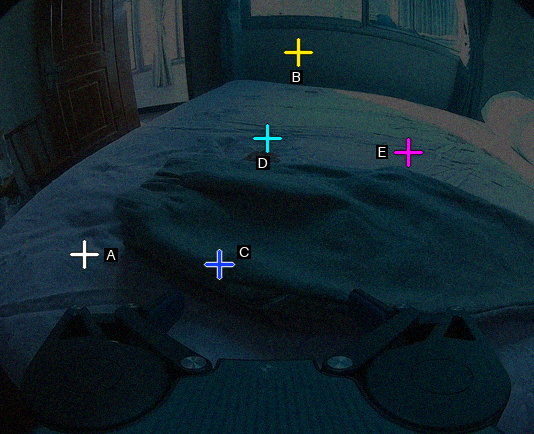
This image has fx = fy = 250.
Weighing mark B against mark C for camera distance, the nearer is mark C.
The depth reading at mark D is 46 centimetres.
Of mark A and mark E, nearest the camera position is mark A.
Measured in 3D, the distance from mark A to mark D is 38 centimetres.
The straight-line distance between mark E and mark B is 137 centimetres.
